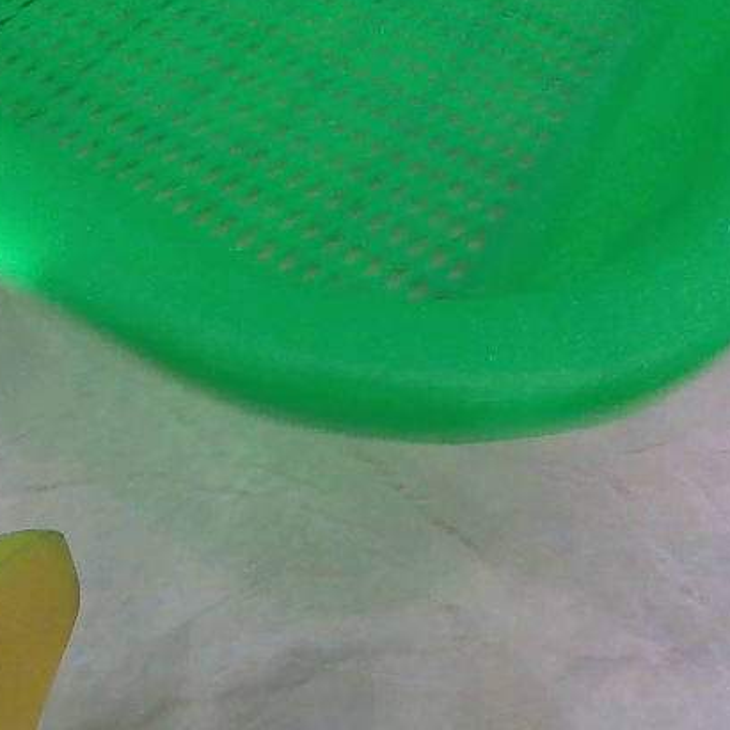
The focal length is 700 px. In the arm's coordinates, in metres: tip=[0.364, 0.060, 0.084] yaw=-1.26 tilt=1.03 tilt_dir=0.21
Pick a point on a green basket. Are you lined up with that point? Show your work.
Green basket: pixel (405, 157)
Spot straight below the gripper: (369, 634)
Gap right in the picture ≈ 0.006 m
Gap up in the picture ≈ 0.128 m
Picture right, in the arm's axes = (cos(yaw), sin(yaw)) = (cos(-1.26), sin(-1.26)) = (0.306, -0.952)
Picture up, in the arm's axes = (-sin(yaw), cos(yaw)) = (0.952, 0.306)
Move = gap right × picture right + gap up × picture up = 0.006 × (0.306, -0.952) + 0.128 × (0.952, 0.306) = (0.124, 0.033) m
New position = tip + move = (0.364, 0.060) + (0.124, 0.033) = (0.488, 0.093) m
Length of the move = √(0.124² + 0.033²) = 0.128 m
Lined up (within 0.02 m)? 0.128 ≥ 0.02, so no
